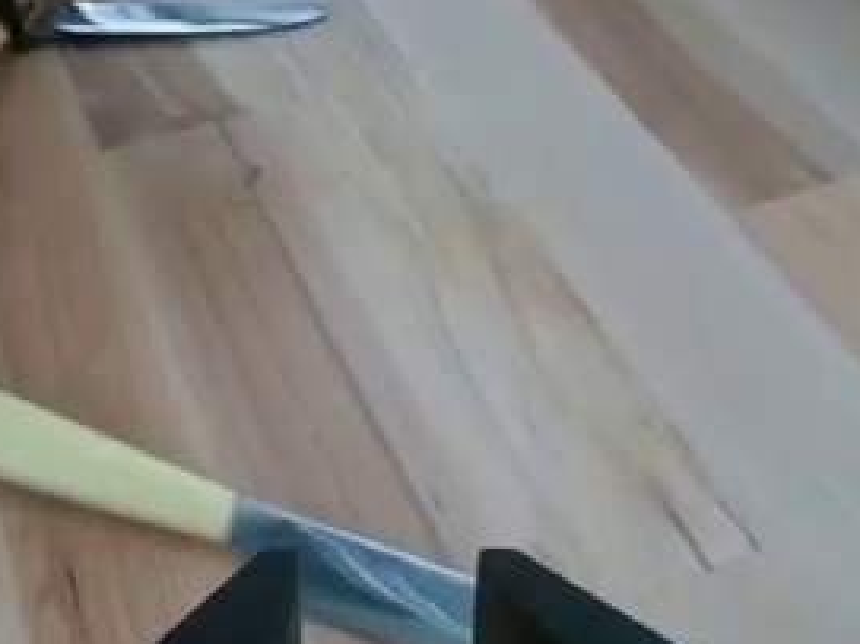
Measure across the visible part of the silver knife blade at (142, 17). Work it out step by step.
Physical span: about 8.7 cm
Opposite edges: (36, 17), (322, 17)
Span in the image = 322 - 36 = 286 px
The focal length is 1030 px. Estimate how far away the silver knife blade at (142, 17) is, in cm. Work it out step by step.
Distance from the camera = focal length * physical span / span in the image = 1030 * 8.7 / 286 = 31.3 cm
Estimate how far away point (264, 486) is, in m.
0.205
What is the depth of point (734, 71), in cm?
27.3
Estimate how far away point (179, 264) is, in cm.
24.4
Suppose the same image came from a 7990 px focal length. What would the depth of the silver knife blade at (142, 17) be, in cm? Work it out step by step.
Distance from the camera = focal length * physical span / span in the image = 7990 * 8.7 / 286 = 243.1 cm
